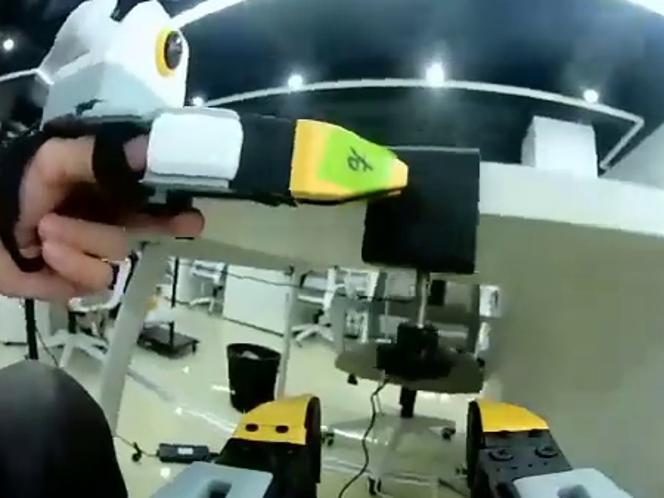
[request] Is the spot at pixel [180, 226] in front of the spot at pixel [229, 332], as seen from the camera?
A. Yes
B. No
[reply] A
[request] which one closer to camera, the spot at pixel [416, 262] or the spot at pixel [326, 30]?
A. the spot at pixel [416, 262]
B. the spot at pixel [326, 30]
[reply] A
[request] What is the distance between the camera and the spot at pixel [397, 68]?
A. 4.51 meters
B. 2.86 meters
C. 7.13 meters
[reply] B
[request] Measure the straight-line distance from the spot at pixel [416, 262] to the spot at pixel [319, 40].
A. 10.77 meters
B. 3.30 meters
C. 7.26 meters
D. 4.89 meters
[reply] B
